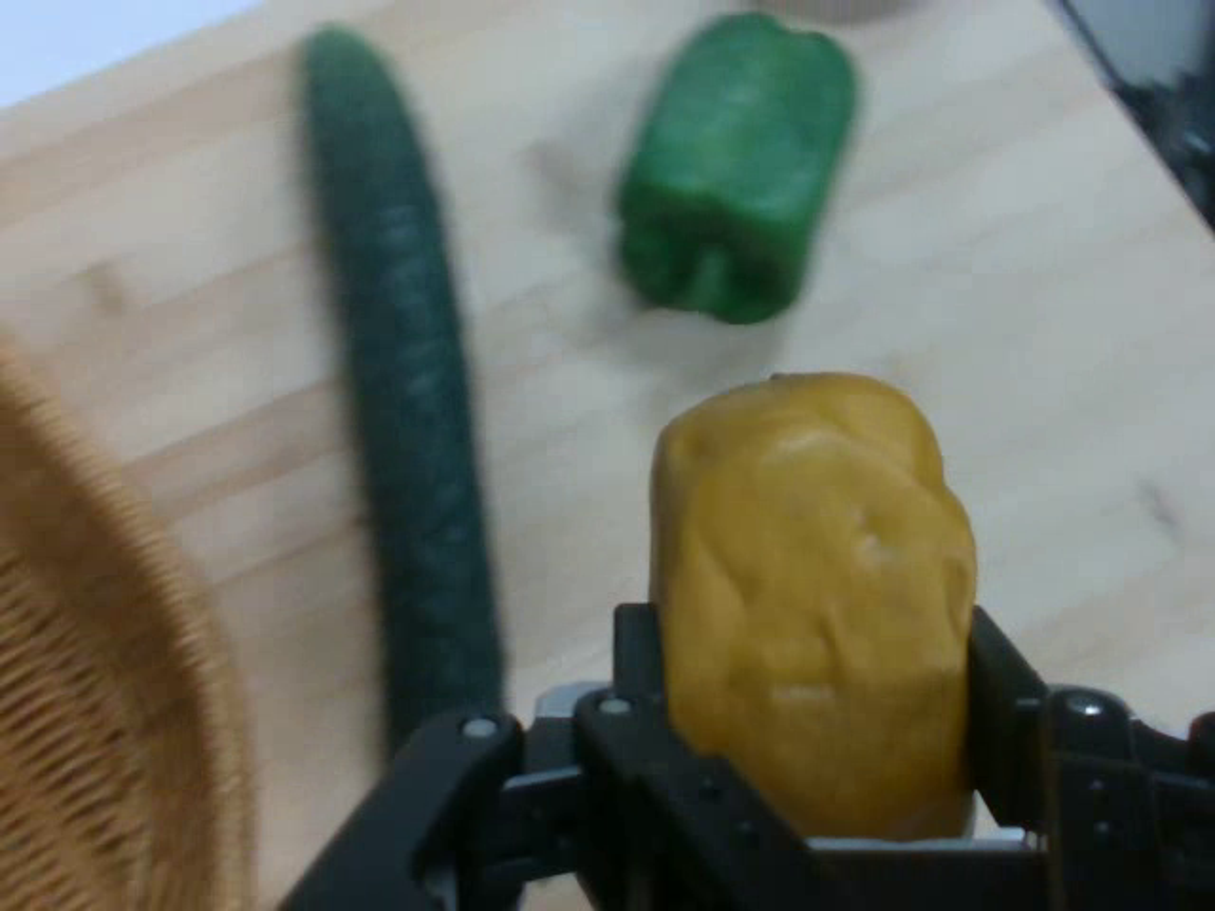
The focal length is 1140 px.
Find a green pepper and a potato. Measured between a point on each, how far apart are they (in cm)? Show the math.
Green pepper: at (737, 160), depth: about 33.5 cm
Potato: at (813, 594), depth: about 15.0 cm
Difference in the image plane: about 10.5 cm
Depth difference = 33.5 - 15.0 = 18.5 cm
Straight-line distance = sqrt(difference in the image plane^2 + depth difference^2) = sqrt(10.5^2 + 18.5^2) = 21.3 cm
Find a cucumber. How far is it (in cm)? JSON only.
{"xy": [403, 435], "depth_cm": 34.1}
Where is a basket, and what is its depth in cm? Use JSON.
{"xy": [84, 722], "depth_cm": 33.4}
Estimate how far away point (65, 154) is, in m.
0.392
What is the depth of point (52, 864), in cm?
32.6
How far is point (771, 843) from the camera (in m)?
0.100
